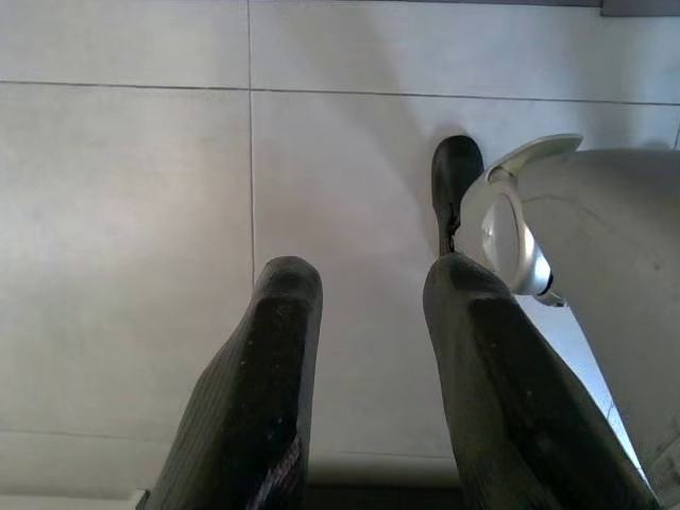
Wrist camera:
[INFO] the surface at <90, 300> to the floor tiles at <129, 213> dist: 6.2 in
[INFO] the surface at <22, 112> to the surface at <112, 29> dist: 6.8 in
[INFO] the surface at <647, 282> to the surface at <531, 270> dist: 4.8 in
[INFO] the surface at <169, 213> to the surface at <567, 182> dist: 21.7 in
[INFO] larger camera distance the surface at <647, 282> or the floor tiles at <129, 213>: the floor tiles at <129, 213>
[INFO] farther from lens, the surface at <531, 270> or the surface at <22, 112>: the surface at <22, 112>
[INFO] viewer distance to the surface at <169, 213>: 24.4 in
